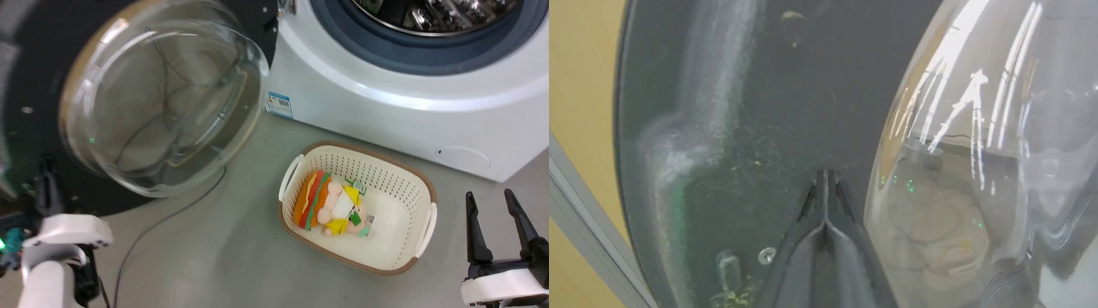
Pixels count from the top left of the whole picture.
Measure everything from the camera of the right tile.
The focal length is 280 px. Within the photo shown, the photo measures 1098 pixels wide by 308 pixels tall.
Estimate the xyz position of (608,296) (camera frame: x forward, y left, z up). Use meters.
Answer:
(0.552, 0.439, -0.291)

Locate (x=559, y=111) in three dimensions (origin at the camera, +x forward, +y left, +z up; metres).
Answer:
(0.413, 0.395, 0.064)

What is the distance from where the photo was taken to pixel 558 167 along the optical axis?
43.3 centimetres

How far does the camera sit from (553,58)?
0.397m

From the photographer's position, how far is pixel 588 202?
47.9 centimetres

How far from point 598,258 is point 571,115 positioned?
0.279 metres

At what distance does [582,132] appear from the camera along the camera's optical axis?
442 millimetres

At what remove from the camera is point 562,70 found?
1.327ft

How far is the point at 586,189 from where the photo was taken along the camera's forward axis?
1.545 feet

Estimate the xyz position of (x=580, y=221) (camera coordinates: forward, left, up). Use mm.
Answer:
(477, 423, -118)

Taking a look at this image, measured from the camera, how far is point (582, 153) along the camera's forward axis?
0.449 metres

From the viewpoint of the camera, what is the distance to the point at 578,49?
414mm

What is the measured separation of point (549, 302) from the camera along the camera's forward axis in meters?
0.469
